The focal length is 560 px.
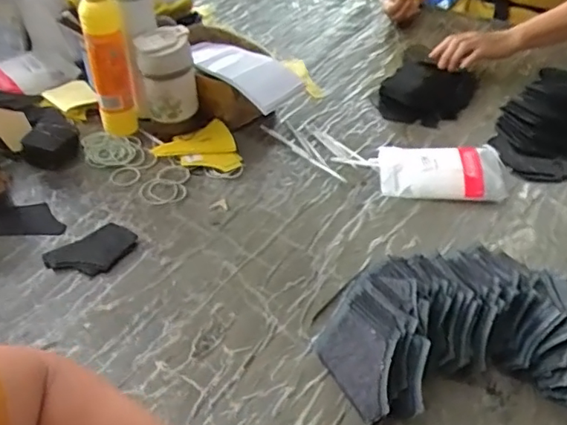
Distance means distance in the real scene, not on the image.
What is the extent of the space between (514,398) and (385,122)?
0.502m

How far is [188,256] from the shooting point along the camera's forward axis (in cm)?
69.6

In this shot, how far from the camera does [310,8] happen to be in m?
1.226

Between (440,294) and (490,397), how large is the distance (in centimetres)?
11.0

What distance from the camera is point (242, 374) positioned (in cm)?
57.4

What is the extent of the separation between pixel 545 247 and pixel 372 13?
70.2cm

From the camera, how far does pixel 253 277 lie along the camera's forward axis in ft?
2.218

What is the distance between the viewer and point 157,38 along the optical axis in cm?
79.4

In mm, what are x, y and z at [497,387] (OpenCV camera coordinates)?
(218, 178, 567)

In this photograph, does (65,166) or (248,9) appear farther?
(248,9)

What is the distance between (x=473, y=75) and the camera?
1011mm

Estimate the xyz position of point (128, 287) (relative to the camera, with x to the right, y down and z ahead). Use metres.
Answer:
(-0.182, 0.087, 0.652)

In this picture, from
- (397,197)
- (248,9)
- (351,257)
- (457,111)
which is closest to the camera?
(351,257)

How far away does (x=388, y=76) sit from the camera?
1014 mm

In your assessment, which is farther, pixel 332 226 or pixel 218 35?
pixel 218 35

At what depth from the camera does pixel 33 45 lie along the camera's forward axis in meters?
0.978

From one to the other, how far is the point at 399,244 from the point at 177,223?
0.291 metres

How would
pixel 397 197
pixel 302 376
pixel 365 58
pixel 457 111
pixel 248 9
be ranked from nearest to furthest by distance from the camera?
pixel 302 376, pixel 397 197, pixel 457 111, pixel 365 58, pixel 248 9

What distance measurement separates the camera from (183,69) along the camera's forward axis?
80.0 centimetres

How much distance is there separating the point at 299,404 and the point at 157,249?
0.898 ft

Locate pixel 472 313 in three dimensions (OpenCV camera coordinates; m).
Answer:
(0.191, 0.102, 0.565)

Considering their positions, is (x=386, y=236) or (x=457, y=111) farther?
(x=457, y=111)

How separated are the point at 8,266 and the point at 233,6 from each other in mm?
809
